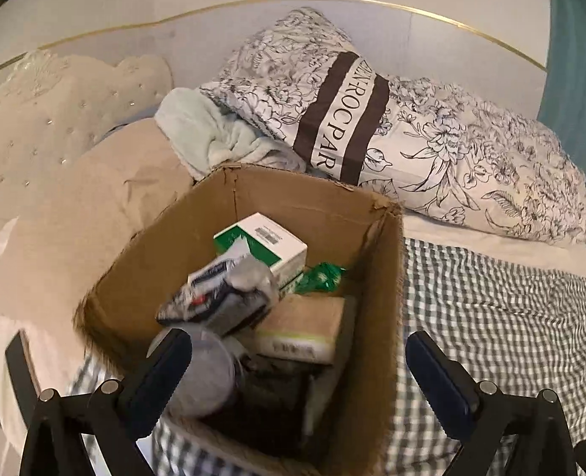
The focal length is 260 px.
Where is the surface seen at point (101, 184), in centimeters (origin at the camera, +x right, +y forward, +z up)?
(-35.3, 38.1, 10.6)

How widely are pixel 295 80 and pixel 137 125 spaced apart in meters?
0.408

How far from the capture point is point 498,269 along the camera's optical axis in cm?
39.6

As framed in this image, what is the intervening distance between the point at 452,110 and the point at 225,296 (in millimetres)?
620

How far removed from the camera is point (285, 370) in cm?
22.5

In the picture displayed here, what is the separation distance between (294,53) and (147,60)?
104.9cm

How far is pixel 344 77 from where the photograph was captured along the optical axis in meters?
0.439

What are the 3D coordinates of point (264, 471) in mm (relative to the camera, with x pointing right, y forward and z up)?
(-15, 86, -111)

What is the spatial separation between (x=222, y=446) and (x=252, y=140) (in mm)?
543

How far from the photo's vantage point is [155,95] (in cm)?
111.9

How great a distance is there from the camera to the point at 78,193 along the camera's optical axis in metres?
0.352

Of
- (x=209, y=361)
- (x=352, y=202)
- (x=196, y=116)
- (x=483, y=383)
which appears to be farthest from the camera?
(x=196, y=116)

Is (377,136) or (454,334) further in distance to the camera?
(377,136)

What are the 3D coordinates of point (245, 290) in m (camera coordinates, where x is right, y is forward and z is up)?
(-0.043, 0.226, -0.047)

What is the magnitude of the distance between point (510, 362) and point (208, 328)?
16.27 inches

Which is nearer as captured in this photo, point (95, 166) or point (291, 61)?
point (95, 166)

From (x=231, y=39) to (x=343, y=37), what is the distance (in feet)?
2.371

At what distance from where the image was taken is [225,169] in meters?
0.320

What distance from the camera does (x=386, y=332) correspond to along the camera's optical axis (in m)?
0.172

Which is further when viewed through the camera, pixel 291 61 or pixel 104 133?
pixel 104 133

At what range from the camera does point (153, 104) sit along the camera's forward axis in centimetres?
112.1

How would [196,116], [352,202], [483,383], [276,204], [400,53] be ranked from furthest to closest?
[400,53] → [196,116] → [276,204] → [352,202] → [483,383]

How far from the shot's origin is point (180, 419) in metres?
0.110
